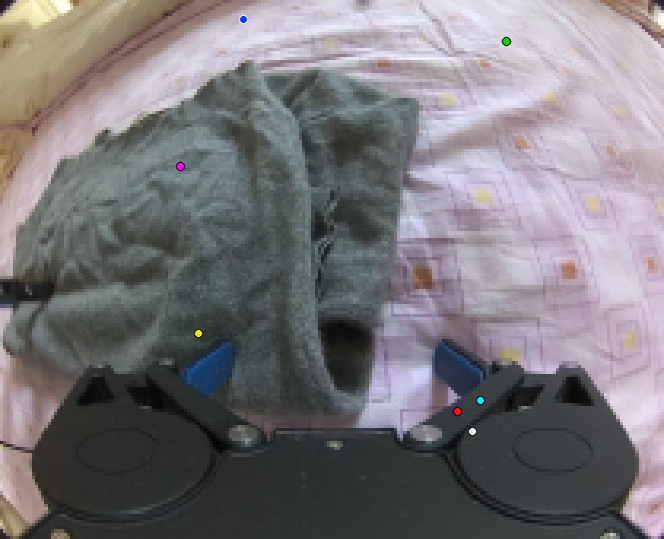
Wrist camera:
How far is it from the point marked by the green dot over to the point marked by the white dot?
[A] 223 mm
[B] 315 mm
B
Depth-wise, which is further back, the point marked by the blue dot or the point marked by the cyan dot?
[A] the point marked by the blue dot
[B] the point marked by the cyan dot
A
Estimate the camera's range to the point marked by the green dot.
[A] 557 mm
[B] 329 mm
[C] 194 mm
C
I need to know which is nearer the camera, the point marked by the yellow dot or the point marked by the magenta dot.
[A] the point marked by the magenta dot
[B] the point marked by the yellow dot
B
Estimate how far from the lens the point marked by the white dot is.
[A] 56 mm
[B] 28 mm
A
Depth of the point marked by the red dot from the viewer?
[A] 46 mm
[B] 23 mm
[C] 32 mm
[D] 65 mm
D
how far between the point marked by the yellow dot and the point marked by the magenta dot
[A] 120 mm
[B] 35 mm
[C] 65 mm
A
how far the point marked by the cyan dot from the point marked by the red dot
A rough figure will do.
8 mm.
